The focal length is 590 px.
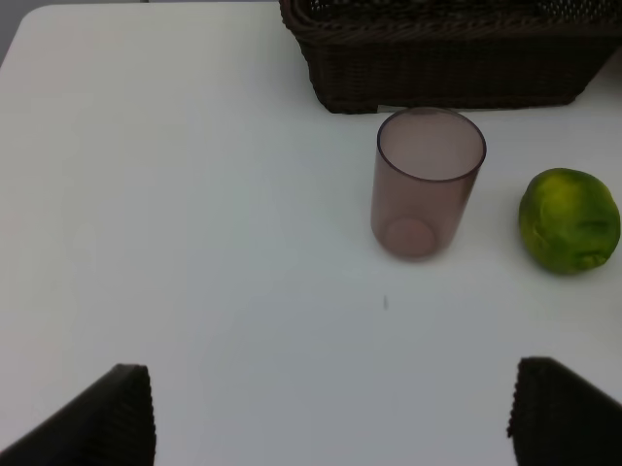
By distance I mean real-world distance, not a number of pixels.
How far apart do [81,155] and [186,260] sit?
0.480 ft

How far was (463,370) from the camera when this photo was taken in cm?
38.7

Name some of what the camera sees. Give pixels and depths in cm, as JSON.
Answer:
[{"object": "mauve cup", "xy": [428, 185], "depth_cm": 35.7}]

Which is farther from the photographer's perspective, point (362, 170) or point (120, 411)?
point (362, 170)

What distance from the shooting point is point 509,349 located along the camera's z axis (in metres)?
0.397

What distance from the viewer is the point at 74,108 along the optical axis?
0.534m

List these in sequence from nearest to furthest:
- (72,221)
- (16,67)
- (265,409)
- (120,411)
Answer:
1. (120,411)
2. (265,409)
3. (72,221)
4. (16,67)

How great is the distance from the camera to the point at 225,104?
0.541 metres

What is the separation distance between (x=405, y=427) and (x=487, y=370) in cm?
6.8

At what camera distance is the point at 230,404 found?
14.59 inches

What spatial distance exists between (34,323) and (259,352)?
0.155 m

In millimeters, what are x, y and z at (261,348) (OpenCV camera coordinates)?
(-36, 75, 394)

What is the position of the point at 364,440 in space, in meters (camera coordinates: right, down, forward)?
(0.030, 0.124, 0.358)

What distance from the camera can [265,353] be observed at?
392mm

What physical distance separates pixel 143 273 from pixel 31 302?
0.250 ft

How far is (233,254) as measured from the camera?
0.440m

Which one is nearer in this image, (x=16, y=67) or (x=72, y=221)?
(x=72, y=221)

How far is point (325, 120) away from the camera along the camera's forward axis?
53.1cm
